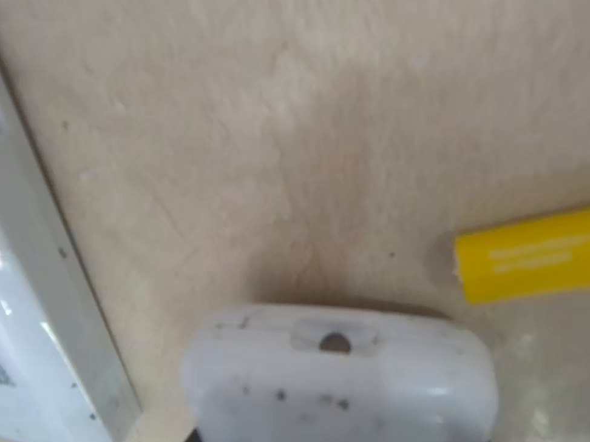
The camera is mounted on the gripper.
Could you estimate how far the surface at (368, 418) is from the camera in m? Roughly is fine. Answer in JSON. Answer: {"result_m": 0.07}
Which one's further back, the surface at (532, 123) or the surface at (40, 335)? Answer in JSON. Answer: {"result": "surface at (40, 335)"}
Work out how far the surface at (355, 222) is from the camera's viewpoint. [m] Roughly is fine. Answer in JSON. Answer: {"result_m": 0.06}
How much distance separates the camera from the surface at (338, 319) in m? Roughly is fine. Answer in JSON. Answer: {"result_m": 0.07}
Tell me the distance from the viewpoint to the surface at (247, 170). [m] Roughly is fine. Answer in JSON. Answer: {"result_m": 0.07}
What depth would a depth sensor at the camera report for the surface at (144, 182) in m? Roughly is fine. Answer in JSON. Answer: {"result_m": 0.07}
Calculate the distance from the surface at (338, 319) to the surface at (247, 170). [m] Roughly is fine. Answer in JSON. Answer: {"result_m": 0.03}
